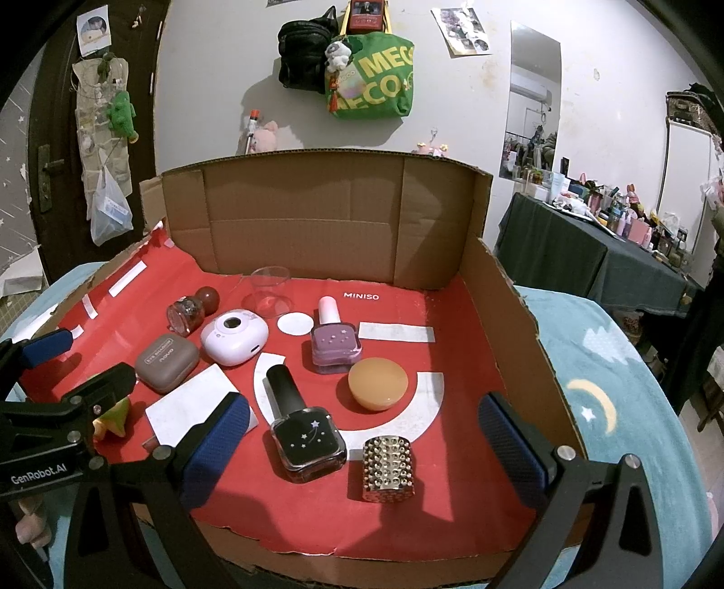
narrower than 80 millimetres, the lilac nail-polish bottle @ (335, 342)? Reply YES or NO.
YES
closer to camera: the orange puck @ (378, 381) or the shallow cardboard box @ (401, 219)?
orange puck
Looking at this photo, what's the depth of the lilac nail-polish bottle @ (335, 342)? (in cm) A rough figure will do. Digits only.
19
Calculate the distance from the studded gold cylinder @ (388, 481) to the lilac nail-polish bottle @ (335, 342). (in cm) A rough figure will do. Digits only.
10
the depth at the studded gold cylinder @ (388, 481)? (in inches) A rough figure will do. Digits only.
4
